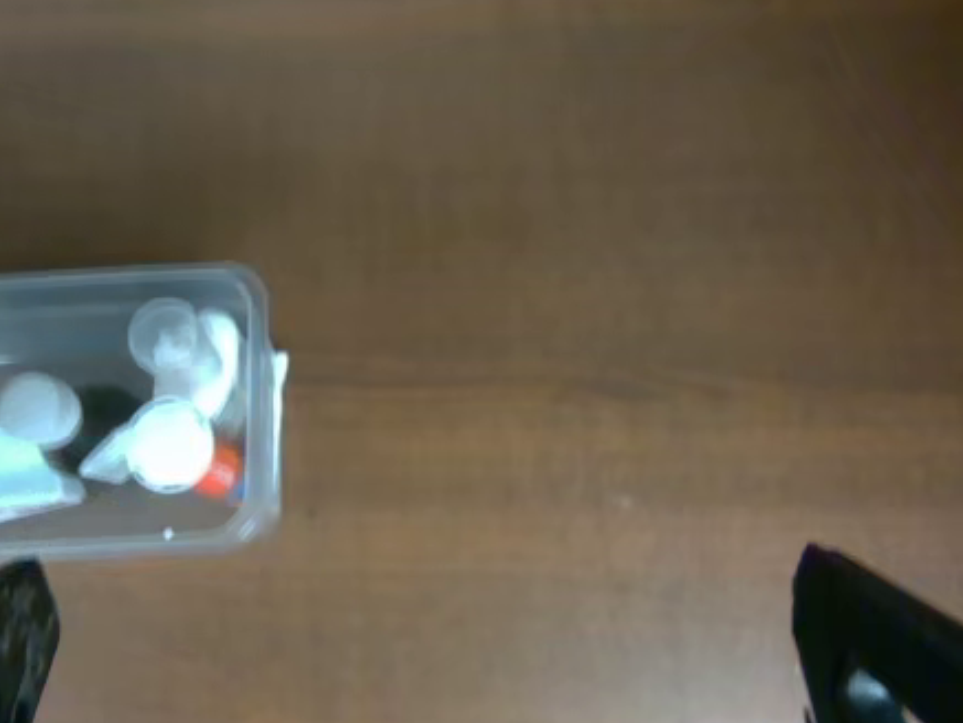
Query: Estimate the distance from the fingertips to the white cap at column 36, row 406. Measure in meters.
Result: Approx. 0.267 m
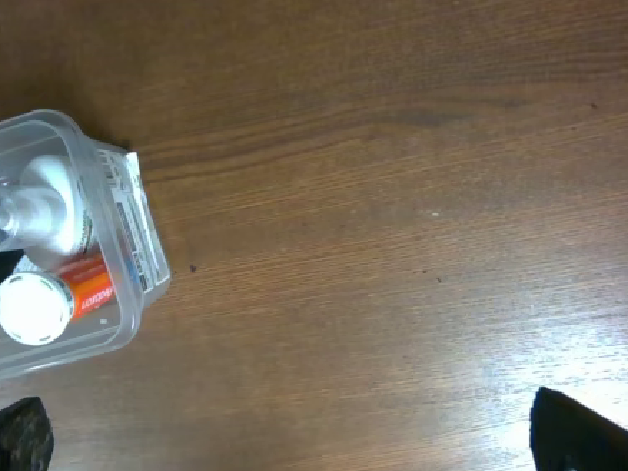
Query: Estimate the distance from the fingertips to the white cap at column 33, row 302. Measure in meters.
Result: Approx. 0.156 m
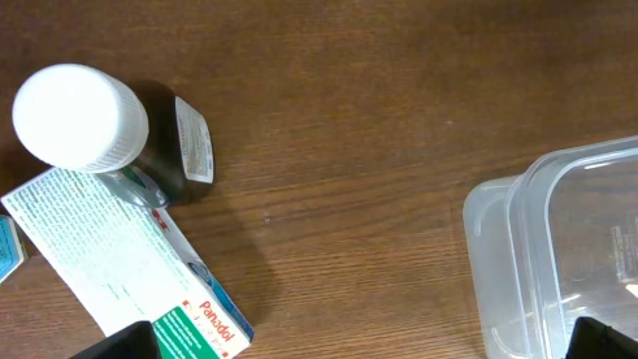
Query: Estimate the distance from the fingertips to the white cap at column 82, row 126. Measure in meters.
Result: Approx. 0.098 m
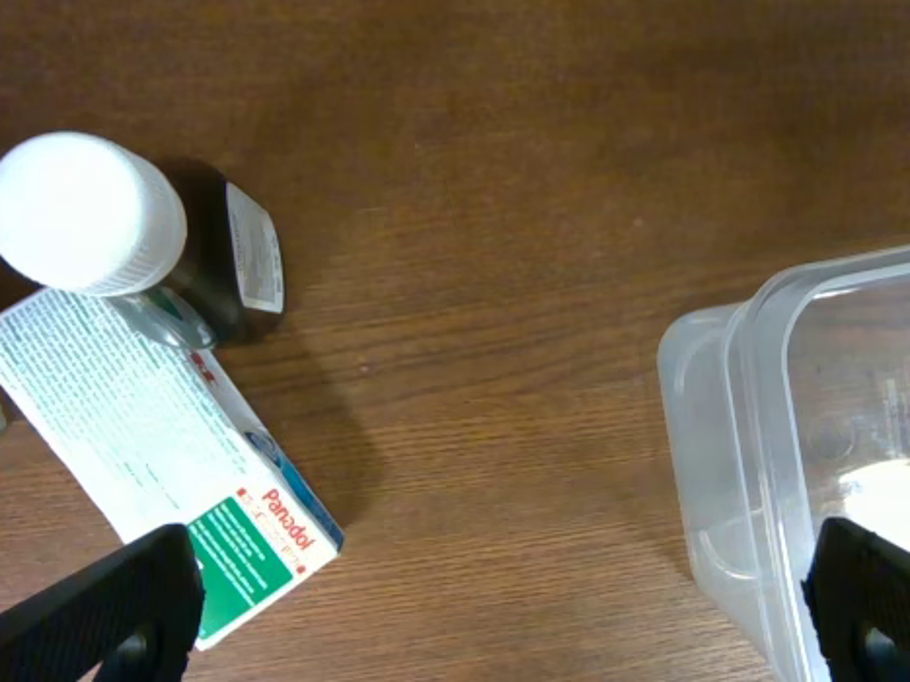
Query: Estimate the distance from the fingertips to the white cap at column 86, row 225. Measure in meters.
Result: Approx. 0.098 m
